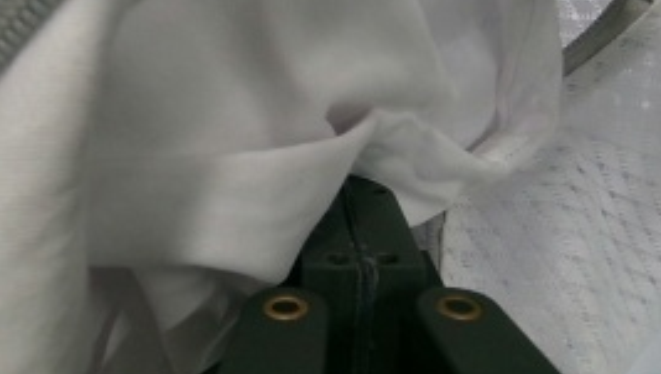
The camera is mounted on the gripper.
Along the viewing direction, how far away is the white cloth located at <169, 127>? About 7.7 cm
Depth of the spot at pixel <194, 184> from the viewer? About 7.9 cm
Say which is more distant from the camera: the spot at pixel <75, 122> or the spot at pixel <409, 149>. The spot at pixel <409, 149>
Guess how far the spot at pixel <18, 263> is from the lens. About 5.9 cm
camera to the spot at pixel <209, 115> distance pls About 7.9 cm
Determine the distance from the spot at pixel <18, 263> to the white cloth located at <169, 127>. About 2.8 cm
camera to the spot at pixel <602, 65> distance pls About 19.3 cm
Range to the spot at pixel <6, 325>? About 5.9 cm
